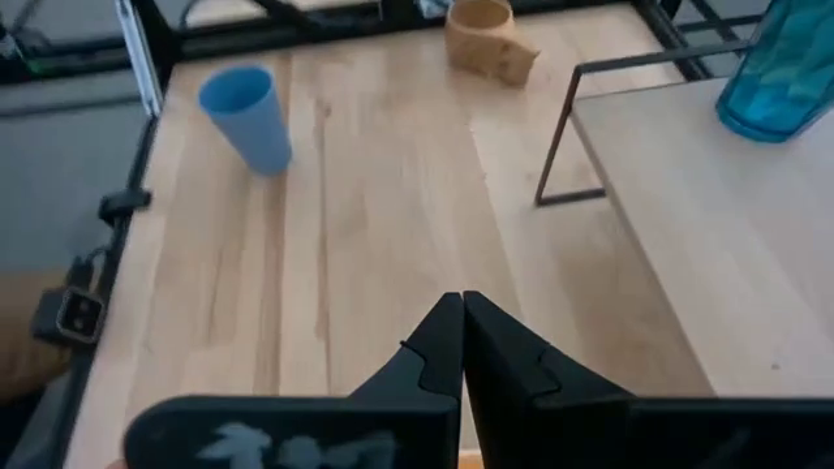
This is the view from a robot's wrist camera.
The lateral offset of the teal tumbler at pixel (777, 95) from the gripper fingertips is 9.2 in right.
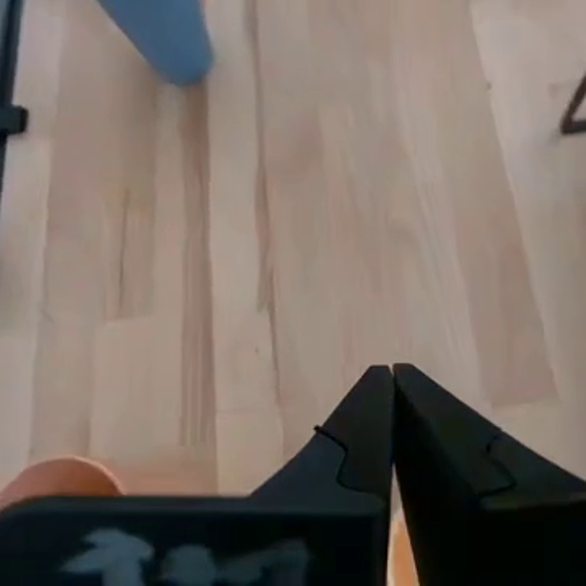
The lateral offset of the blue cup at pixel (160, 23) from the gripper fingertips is 5.7 in left.
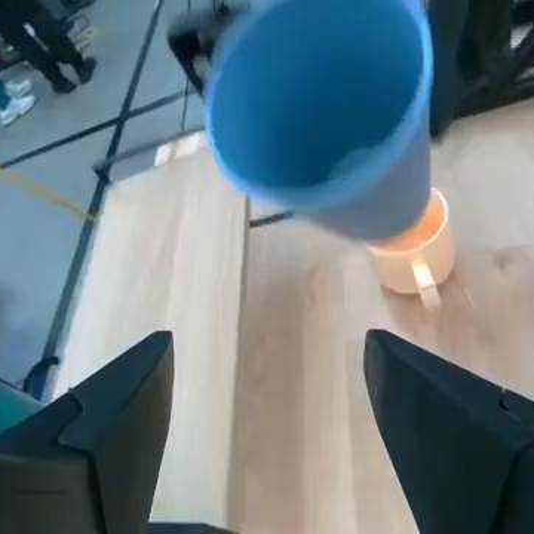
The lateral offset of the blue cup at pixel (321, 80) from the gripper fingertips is 1.2 in right.
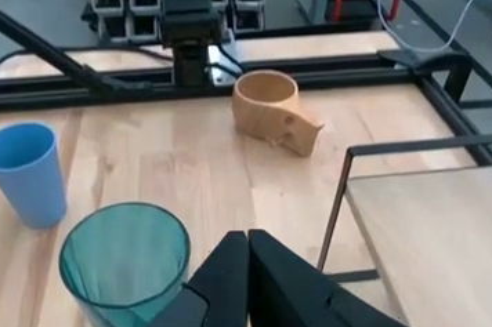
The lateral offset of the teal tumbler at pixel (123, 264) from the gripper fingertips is 2.9 in left.
